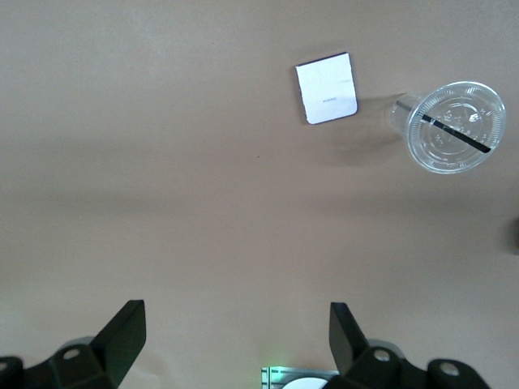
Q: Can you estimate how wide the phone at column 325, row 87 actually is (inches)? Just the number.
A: 3.0
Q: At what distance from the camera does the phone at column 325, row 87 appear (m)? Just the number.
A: 0.452
